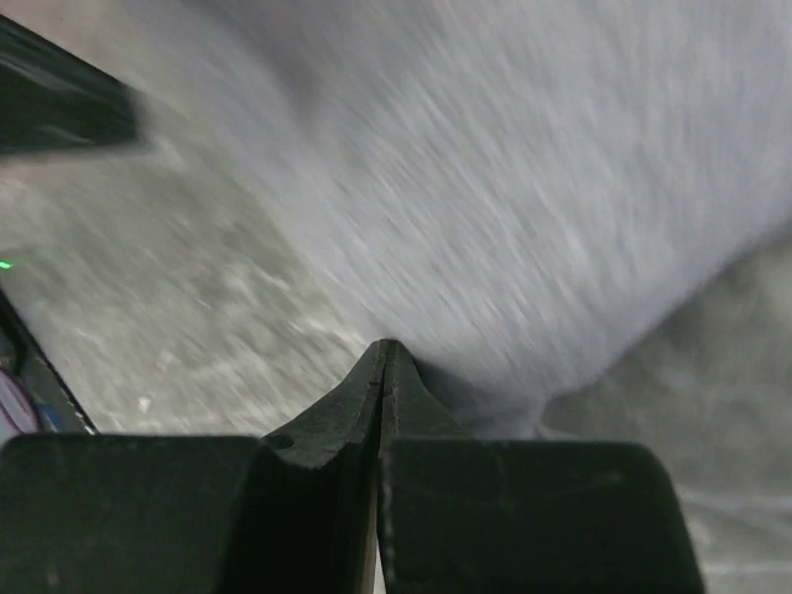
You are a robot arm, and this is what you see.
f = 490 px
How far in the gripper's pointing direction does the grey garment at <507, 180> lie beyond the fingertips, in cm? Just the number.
1.2

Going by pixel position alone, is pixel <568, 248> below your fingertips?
no

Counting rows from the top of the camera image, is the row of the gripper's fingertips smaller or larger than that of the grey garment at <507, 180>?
larger

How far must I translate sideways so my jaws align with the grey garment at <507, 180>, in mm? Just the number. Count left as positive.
-29

